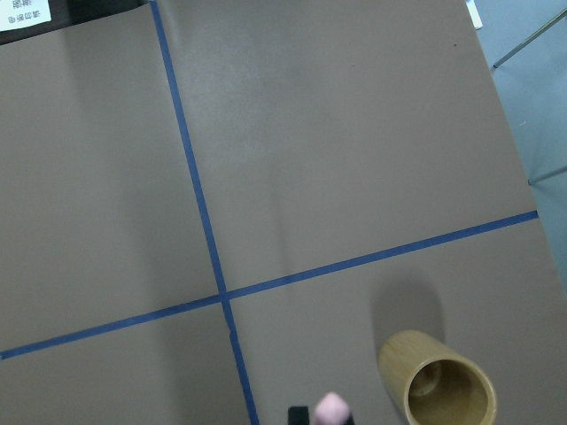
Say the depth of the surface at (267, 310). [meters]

0.499 meters

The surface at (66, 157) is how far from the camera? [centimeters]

52.8 centimeters

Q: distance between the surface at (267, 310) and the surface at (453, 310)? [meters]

0.223 meters

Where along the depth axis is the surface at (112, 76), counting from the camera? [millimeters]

536 millimeters

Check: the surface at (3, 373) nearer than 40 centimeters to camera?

no

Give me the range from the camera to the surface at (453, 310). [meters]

0.492 meters

